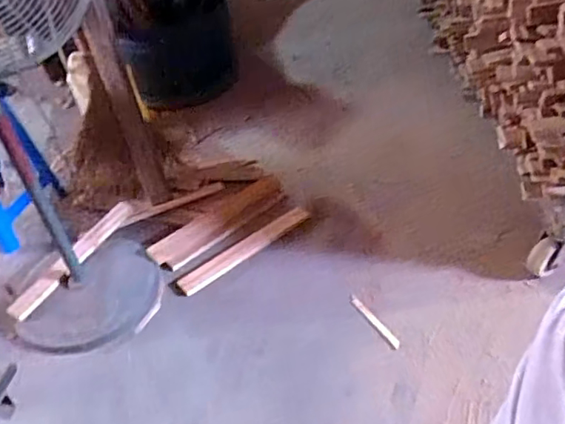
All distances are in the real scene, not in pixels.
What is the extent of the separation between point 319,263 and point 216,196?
0.543 meters

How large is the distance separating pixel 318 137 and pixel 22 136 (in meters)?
1.202

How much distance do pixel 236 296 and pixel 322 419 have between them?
482 mm

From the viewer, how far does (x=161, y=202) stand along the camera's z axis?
80.62 inches

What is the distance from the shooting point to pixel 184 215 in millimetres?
2019

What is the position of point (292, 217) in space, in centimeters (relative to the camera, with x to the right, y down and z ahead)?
(3.5, 2.0, 199.0)

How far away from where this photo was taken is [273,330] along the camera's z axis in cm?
161.5

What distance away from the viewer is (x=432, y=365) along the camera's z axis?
57.89 inches

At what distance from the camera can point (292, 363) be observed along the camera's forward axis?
60.37 inches

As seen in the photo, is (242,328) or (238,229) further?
(238,229)

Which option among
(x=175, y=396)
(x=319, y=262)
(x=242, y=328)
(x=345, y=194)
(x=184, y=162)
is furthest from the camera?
(x=184, y=162)

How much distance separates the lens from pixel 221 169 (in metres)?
2.244

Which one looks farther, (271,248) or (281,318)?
(271,248)

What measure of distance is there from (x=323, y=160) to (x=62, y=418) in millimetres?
1382

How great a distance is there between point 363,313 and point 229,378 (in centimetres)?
43.9

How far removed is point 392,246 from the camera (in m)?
1.808

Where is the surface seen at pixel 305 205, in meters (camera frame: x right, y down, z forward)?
(0.085, -0.023, 2.025)

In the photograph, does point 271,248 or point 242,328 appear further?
point 271,248

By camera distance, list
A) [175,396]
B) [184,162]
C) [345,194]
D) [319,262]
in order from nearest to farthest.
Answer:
[175,396] < [319,262] < [345,194] < [184,162]

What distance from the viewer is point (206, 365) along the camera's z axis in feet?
5.058

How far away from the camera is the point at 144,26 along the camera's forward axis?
2572 mm

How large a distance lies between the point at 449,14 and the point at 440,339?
1279 millimetres

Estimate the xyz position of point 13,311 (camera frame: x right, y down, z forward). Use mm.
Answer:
(-830, 308, 1681)
